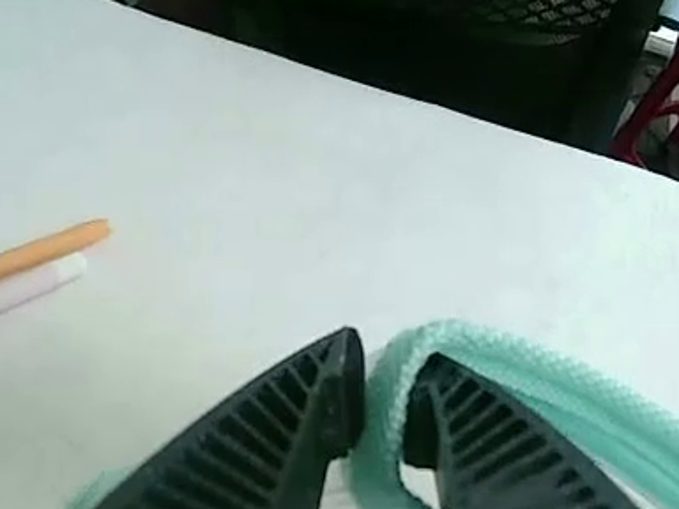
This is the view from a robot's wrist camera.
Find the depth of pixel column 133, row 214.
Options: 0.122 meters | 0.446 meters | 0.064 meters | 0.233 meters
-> 0.446 meters
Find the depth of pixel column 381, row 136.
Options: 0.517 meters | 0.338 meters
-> 0.517 meters
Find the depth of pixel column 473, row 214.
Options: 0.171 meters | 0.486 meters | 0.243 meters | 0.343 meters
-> 0.486 meters
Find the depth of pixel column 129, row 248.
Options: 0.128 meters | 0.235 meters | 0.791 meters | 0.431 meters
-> 0.431 meters
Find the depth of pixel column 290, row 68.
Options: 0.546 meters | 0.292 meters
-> 0.546 meters
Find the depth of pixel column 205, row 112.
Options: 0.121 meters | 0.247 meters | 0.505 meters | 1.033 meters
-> 0.505 meters
